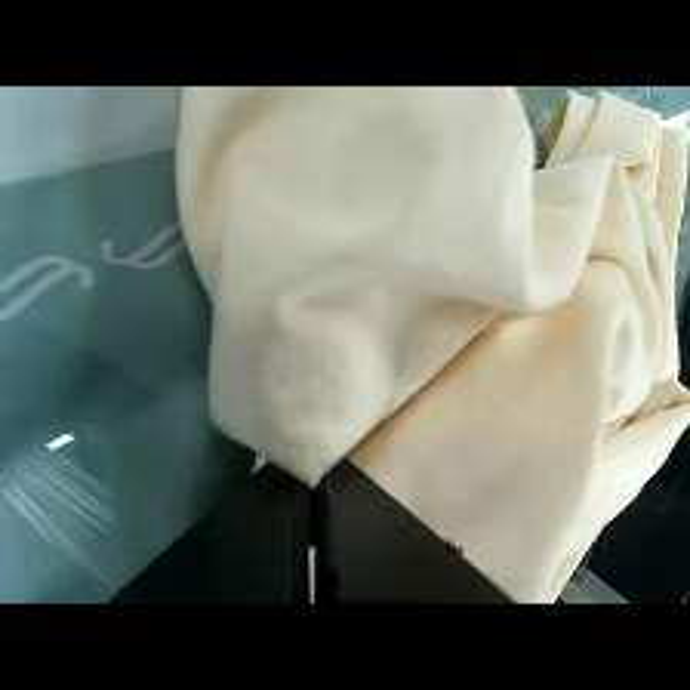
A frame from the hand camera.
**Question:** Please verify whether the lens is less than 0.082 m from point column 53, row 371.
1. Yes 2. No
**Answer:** 2

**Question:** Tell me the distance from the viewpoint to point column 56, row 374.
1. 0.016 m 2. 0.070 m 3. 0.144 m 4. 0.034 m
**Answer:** 3

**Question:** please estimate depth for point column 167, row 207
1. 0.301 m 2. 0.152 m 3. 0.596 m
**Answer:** 2

